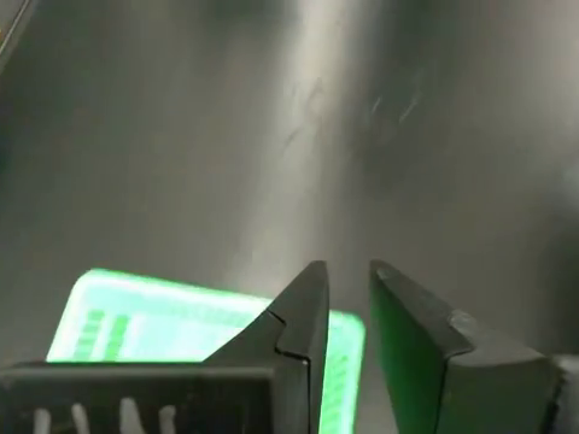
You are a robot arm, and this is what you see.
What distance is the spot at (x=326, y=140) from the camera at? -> 12.1 inches
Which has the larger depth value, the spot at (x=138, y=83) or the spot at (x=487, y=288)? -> the spot at (x=138, y=83)
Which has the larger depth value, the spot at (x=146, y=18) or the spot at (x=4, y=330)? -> the spot at (x=146, y=18)
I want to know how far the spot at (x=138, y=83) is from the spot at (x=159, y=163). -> 3.0 inches
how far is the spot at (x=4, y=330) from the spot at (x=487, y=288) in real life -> 12.6 inches
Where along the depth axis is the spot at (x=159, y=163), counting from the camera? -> 12.0 inches
